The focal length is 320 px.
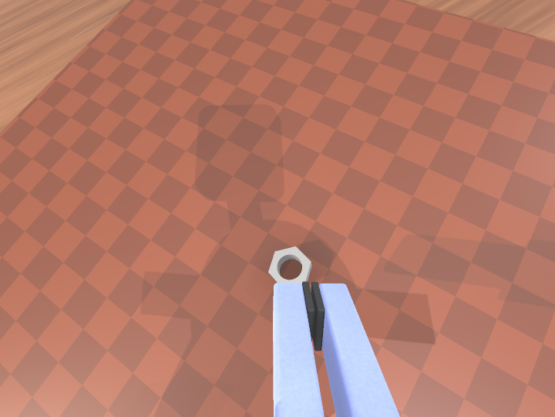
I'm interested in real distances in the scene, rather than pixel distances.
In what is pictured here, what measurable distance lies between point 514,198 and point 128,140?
7.72 inches

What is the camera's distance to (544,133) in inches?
5.95

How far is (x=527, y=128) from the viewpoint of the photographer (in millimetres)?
153

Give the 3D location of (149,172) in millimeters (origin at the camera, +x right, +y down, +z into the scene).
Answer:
(-69, -19, 174)

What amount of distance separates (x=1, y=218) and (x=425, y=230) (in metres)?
0.22

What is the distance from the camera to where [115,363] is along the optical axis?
140mm

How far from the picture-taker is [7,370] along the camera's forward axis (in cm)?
14.5

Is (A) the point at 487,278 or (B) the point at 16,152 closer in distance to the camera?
(A) the point at 487,278

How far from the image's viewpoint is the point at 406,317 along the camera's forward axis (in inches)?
5.14

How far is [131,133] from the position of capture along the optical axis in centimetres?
18.6

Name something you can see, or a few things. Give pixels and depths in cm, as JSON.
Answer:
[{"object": "nut", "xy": [288, 255], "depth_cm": 14.0}]

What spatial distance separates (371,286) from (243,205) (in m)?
0.07

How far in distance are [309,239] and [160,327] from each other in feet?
0.25

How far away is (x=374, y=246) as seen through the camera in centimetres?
14.3

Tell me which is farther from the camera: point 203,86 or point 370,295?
point 203,86

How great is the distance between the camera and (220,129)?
17.8cm

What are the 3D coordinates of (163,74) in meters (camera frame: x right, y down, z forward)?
(-0.070, -0.082, 0.200)

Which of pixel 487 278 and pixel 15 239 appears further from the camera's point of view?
pixel 15 239
